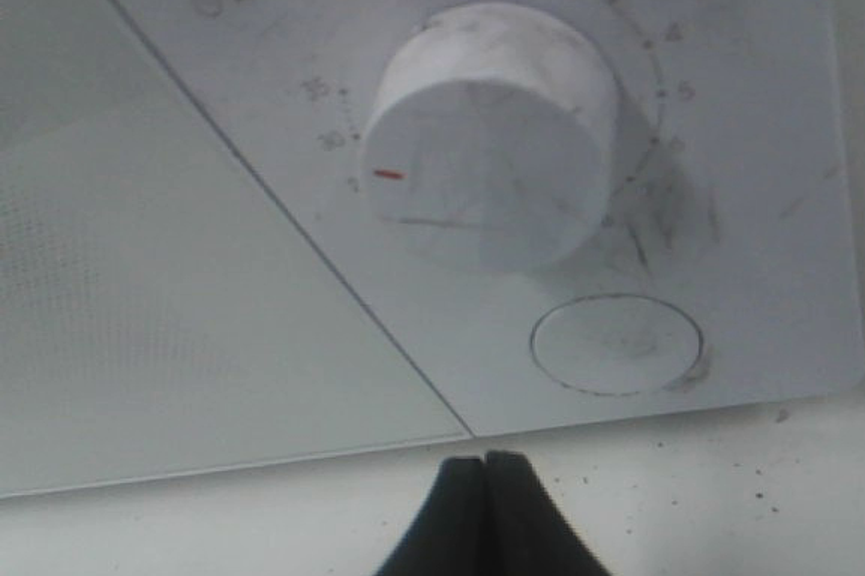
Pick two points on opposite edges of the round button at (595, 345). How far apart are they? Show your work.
Physical size ≈ 3.6 cm
Edge pixels: (531, 345), (703, 345)
Size in the image = 703 - 531 = 172 px
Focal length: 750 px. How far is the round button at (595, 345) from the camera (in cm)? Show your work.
Distance = focal length * physical size / size in the image = 750 * 3.6 / 172 = 15.7 cm
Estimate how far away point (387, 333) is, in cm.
16.5
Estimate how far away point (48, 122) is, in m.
0.132
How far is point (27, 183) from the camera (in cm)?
14.5
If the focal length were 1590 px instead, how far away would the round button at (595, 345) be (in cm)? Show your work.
Distance = focal length * physical size / size in the image = 1590 * 3.6 / 172 = 33.3 cm
